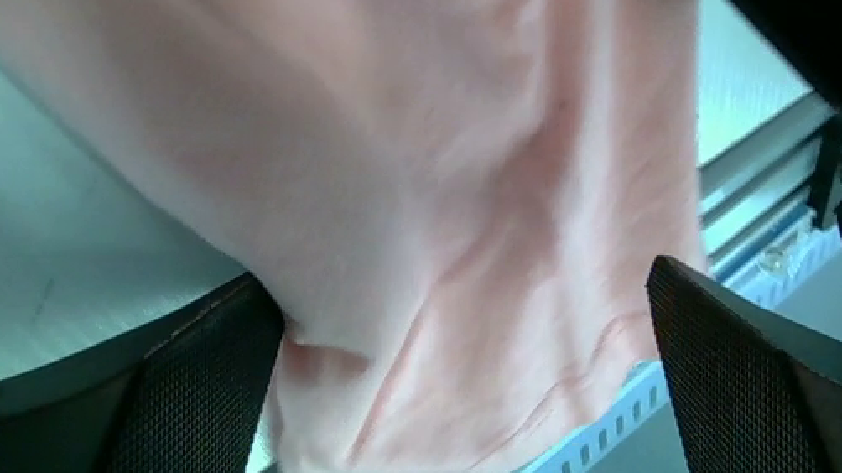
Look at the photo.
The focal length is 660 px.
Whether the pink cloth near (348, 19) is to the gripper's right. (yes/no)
No.
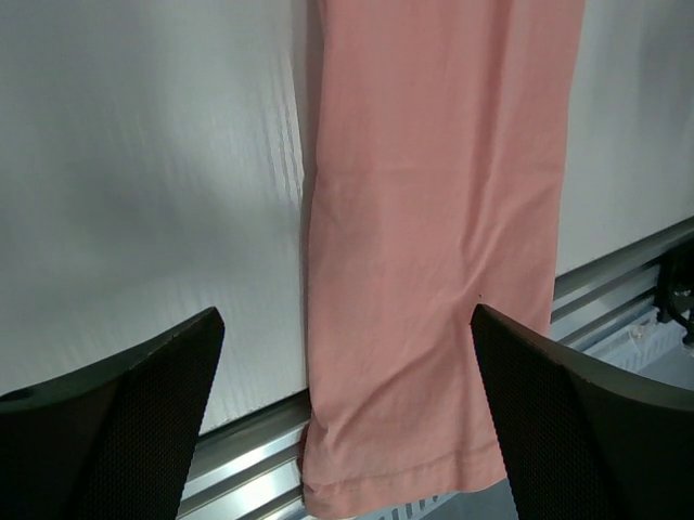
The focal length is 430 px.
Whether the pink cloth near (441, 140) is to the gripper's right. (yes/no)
Yes.
